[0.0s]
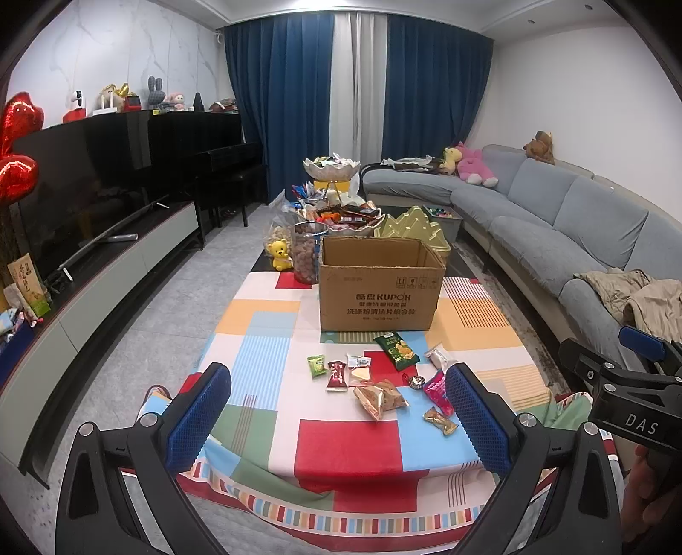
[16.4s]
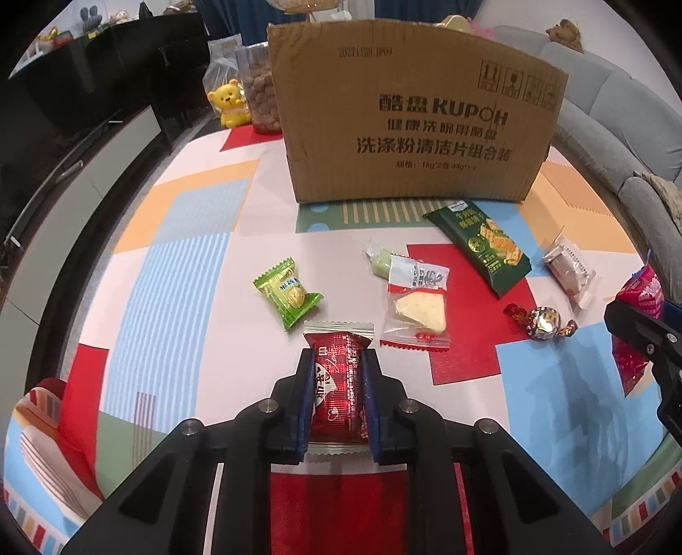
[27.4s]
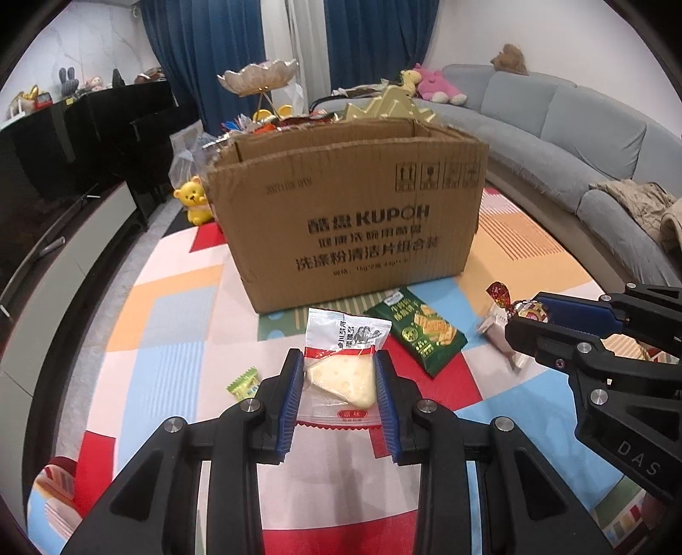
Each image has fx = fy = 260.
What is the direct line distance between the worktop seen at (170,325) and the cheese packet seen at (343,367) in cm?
24.9
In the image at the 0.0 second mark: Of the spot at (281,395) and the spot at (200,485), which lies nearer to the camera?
spot at (200,485)
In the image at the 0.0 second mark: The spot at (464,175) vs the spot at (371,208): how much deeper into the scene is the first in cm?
132.0
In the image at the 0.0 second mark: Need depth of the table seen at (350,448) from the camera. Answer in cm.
32.8
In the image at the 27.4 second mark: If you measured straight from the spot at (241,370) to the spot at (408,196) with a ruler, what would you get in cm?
20.9
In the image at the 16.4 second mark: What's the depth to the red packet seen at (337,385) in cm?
10.4
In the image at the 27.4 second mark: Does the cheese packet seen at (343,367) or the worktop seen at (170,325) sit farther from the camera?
worktop
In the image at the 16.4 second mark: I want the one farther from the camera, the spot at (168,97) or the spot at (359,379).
spot at (168,97)
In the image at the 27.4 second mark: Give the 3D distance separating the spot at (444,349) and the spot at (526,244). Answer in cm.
25.2
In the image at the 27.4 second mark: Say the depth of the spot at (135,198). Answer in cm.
123.3
